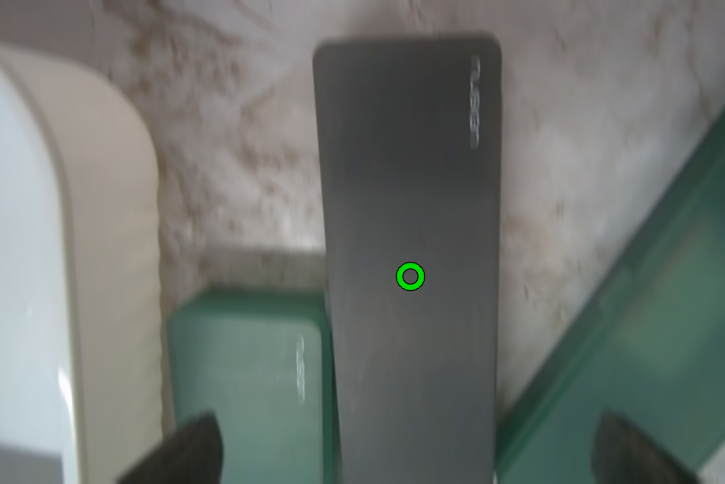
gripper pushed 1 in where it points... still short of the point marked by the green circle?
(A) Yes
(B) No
(A) Yes
